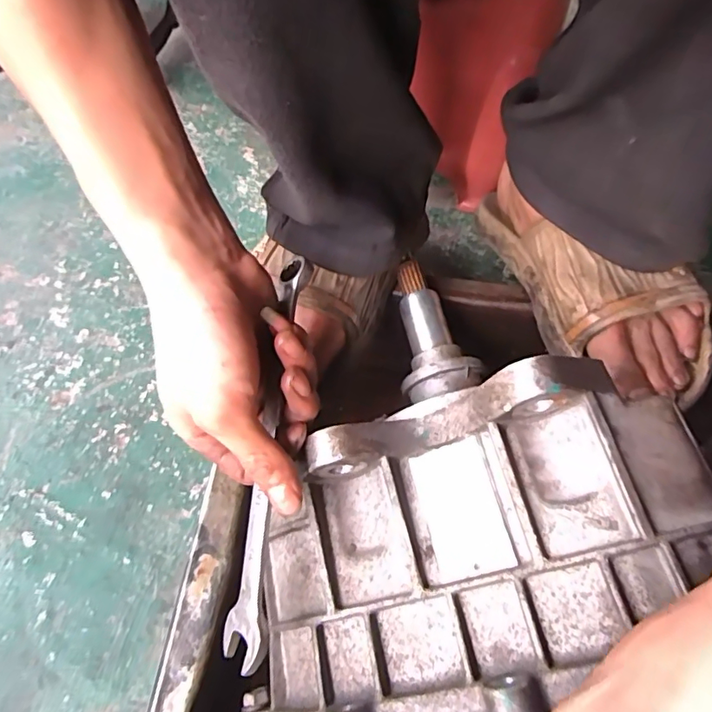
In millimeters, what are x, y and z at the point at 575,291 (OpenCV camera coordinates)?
(137, -40, 323)

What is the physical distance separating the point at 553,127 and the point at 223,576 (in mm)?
309

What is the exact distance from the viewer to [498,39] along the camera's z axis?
415 mm

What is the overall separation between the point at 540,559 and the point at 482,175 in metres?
0.388

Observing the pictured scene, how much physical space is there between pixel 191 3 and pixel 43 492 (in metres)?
0.382

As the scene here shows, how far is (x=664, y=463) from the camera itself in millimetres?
223

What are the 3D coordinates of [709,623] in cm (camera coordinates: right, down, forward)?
(9.1, 6.9, 13.3)

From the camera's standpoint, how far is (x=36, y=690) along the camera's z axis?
35.0 centimetres

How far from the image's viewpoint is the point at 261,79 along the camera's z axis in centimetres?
18.6

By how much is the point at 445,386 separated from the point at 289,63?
18.5 cm

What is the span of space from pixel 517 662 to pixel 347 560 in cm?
8.5

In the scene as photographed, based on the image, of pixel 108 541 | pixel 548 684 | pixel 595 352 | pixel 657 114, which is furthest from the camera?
pixel 108 541

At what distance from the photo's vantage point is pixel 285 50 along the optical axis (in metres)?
0.182

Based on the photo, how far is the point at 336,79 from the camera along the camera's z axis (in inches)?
8.27

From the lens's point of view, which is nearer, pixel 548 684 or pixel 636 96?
pixel 548 684

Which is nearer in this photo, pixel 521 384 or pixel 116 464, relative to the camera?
pixel 521 384

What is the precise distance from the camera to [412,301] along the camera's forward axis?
341 mm

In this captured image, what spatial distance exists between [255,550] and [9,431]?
0.311 metres

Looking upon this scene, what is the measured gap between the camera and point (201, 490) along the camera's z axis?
1.347 ft

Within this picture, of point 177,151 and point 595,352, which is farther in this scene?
point 595,352

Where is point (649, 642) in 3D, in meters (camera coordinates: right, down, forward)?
(0.080, 0.079, 0.142)

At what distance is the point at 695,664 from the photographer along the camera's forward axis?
0.419 ft

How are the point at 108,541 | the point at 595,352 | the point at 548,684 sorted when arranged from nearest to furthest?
the point at 548,684 < the point at 595,352 < the point at 108,541
